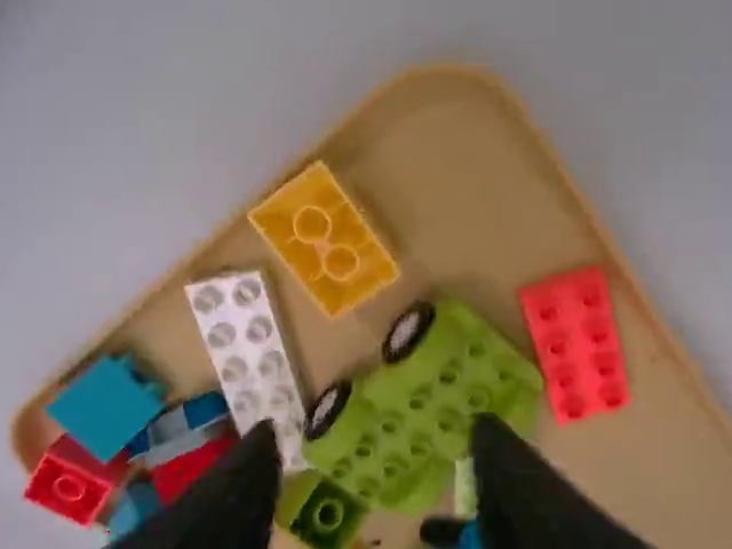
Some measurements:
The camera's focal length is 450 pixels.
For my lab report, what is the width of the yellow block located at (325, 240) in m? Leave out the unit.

0.034

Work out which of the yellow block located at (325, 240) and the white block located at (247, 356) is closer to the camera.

yellow block

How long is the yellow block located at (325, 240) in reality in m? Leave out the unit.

0.050

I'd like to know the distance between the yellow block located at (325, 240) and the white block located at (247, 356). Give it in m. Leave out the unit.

0.067

